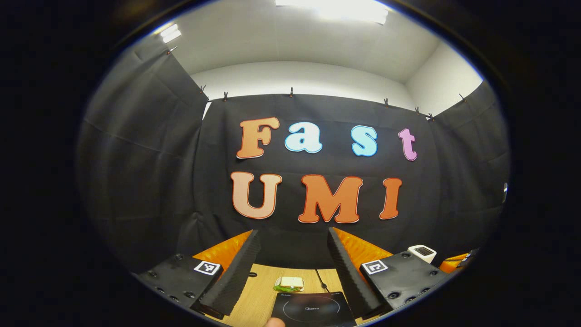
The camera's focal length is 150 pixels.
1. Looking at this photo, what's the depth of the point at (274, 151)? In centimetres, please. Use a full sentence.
The distance between the lens and the point at (274, 151) is 91.2 centimetres.
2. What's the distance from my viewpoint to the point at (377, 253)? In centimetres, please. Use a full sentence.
From the lens, the point at (377, 253) is about 7.7 centimetres away.
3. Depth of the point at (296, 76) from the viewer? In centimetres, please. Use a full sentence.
The estimated depth of the point at (296, 76) from the camera is 211.1 centimetres.
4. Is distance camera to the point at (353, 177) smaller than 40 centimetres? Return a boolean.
False
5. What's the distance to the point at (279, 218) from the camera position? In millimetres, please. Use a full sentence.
Looking through the camera, the point at (279, 218) is about 801 millimetres away.
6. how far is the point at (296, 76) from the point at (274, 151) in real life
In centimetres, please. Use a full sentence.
The direct distance between the point at (274, 151) and the point at (296, 76) works out to 207.9 centimetres.
